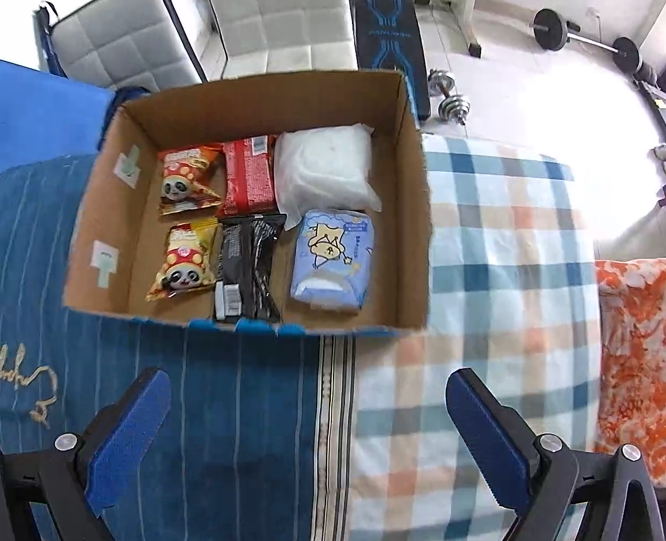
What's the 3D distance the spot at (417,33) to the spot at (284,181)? Close to 139.5 centimeters.
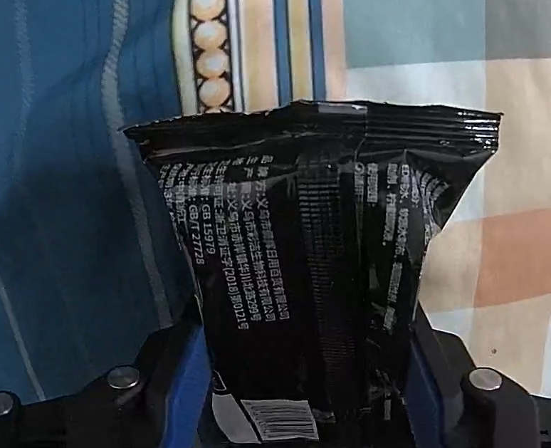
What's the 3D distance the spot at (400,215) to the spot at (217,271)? Close to 3.9 centimeters.
